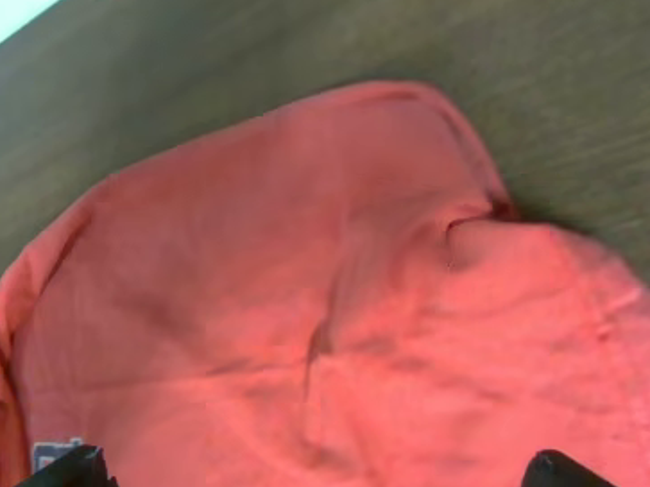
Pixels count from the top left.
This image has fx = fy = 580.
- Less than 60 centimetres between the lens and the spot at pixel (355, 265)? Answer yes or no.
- Yes.
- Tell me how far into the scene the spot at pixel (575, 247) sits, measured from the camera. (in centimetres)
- 20.1 centimetres.
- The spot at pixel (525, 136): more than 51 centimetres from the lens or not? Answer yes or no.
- No.
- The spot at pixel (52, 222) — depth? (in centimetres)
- 35.2 centimetres.
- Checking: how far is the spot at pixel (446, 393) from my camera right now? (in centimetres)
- 23.2 centimetres.
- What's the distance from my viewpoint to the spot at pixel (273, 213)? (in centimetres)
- 29.1 centimetres.
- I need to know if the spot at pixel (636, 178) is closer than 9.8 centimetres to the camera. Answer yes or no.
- No.
